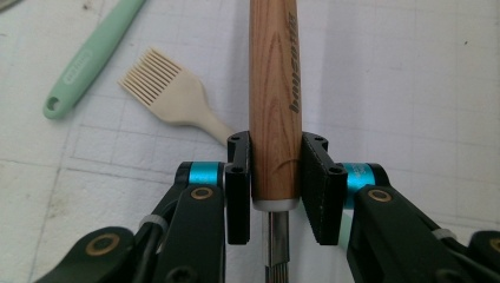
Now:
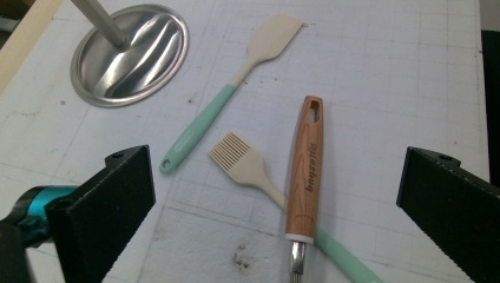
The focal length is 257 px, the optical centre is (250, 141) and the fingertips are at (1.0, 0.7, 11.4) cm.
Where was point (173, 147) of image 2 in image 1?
[63, 78]
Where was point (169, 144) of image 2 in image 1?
[56, 74]
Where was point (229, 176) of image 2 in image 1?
[153, 114]
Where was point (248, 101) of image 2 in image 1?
[175, 2]
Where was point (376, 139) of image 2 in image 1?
[362, 46]
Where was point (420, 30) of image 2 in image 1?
out of view
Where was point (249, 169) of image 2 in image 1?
[182, 100]
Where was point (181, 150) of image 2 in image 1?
[74, 80]
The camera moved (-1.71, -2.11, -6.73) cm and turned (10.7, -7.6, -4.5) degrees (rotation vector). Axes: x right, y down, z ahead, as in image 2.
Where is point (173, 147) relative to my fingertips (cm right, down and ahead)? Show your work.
Same point in image 1: (63, 78)
Lens distortion: small
Corrected for the turn = (63, 78) rotated by (-10.7, 7.6, 4.5) degrees = (118, 119)
Shift in x = 118 - 173 = -55 px
Pixels from centre = 118 - 250 = -132 px
Depth = (focal length · move right - pixels from centre · move ahead) / shift = (257 · (-1.71) - (-132) · (-6.73)) / (-55) = (-439.47 - 888.36) / (-55) = -1327.83 / (-55) = 24.1 cm
Right of the camera = (x - centre x) · depth / focal length = (173 - 250) · 24.1 / 257 = -7.2 cm
Down from the camera = (y - centre y) · depth / focal length = (147 - 141) · 24.1 / 257 = 0.6 cm
Offset = (right, down, depth) - fingertips = (-7.2, 0.6, 24.1) - (1.0, 0.7, 11.4) = (-8.2, -0.1, 12.7) cm
Between the fingers? no
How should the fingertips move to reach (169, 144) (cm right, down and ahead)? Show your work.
Same point in image 1: (56, 74)
Lens distortion: small
Corrected for the turn = (56, 74) rotated by (-10.7, 7.6, 4.5) degrees = (113, 115)
Shift in x = 113 - 169 = -56 px
Pixels from centre = 113 - 250 = -137 px
Depth = (focal length · move right - pixels from centre · move ahead) / shift = (257 · (-1.71) - (-137) · (-6.73)) / (-56) = (-439.47 - 922.01) / (-56) = -1361.48 / (-56) = 24.3 cm
Right of the camera = (x - centre x) · depth / focal length = (169 - 250) · 24.3 / 257 = -7.7 cm
Down from the camera = (y - centre y) · depth / focal length = (144 - 141) · 24.3 / 257 = 0.3 cm
Offset = (right, down, depth) - fingertips = (-7.7, 0.3, 24.3) - (1.0, 0.7, 11.4) = (-8.7, -0.4, 12.9) cm
Between the fingers? no
